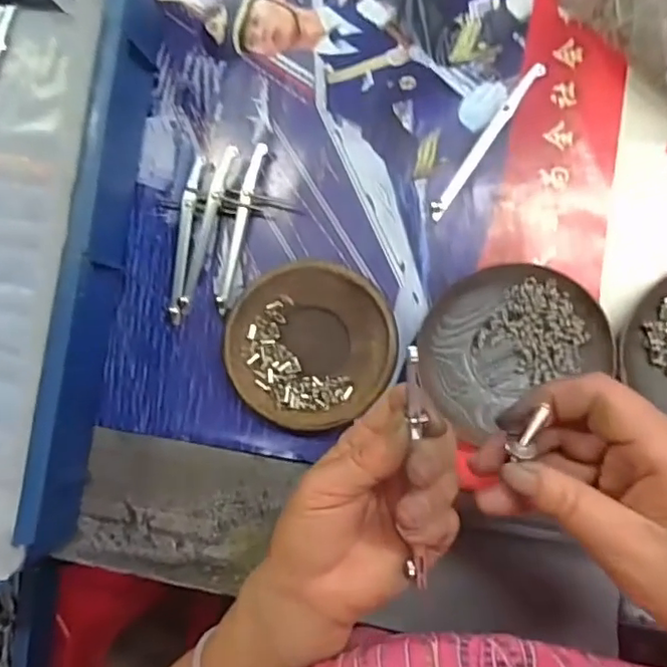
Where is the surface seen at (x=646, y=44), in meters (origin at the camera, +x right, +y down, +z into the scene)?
(0.197, -0.182, 0.377)

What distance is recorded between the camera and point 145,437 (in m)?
0.43

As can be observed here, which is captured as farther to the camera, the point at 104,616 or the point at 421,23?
the point at 104,616

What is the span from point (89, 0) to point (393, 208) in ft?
0.75

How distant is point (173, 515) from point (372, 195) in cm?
26.6

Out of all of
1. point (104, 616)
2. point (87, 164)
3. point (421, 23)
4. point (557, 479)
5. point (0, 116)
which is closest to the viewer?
point (557, 479)

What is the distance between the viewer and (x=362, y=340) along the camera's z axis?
0.40m

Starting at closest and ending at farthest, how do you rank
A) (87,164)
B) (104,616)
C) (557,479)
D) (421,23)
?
(557,479) < (87,164) < (421,23) < (104,616)

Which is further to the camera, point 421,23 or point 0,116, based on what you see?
point 0,116

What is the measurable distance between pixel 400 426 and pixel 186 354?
0.21 m

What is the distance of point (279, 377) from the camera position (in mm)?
407

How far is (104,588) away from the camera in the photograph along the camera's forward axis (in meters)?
0.65

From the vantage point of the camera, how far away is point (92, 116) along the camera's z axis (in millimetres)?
372

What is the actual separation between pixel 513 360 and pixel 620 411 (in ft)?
0.48

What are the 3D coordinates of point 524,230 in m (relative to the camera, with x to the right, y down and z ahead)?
(0.126, -0.068, 0.394)

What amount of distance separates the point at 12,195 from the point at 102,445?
199 mm

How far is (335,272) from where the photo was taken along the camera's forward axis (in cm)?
40.1

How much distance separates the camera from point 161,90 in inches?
17.48

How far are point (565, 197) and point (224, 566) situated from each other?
1.115 ft

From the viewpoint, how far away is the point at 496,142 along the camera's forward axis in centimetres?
39.9

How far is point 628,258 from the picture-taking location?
0.39 metres

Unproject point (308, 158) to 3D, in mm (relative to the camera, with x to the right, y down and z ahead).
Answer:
(-17, -124, 424)

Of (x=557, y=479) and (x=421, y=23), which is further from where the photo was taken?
(x=421, y=23)
